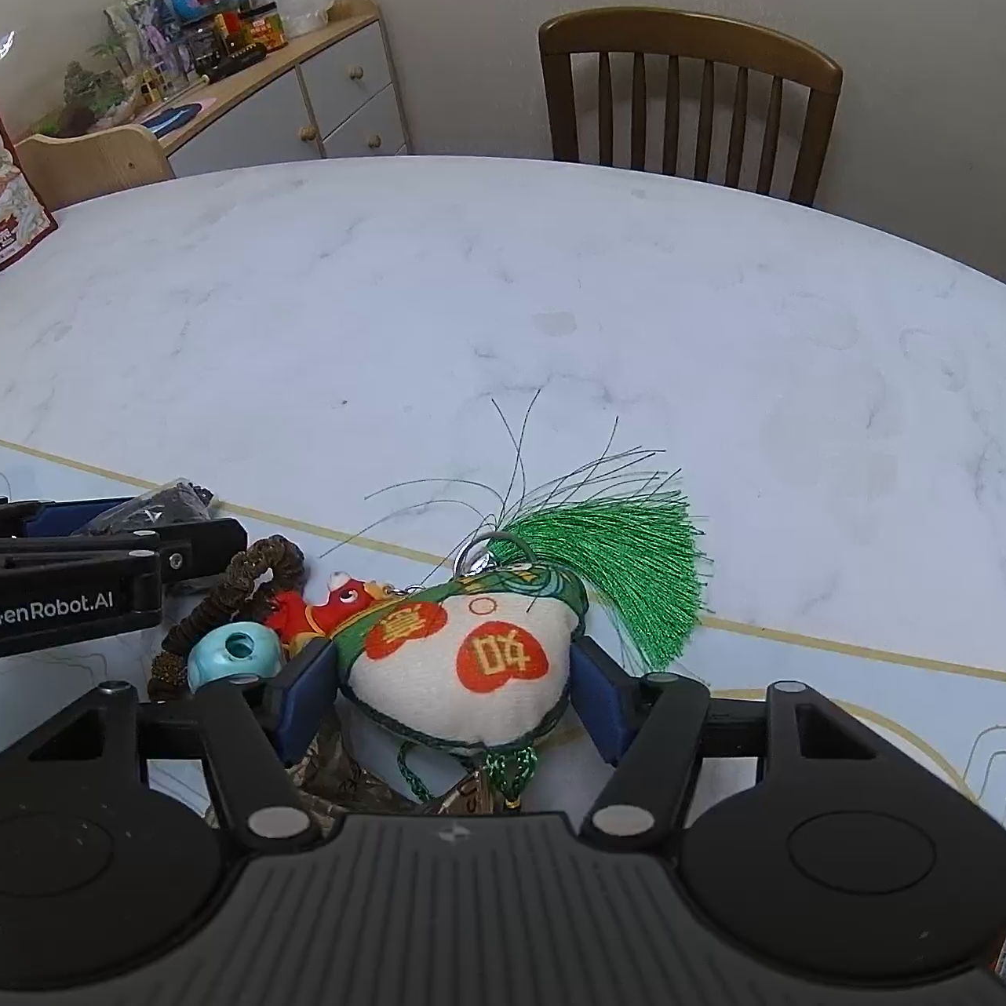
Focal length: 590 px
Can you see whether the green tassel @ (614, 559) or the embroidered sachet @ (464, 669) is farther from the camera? green tassel
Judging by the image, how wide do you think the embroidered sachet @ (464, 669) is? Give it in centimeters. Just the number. 5.4
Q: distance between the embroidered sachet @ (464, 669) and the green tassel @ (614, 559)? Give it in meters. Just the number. 0.092
